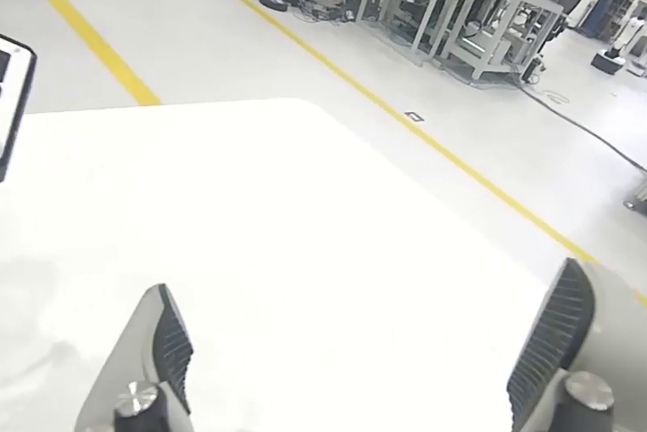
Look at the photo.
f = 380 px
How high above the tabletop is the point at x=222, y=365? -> Around 0 millimetres.
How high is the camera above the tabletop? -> Around 285 millimetres.
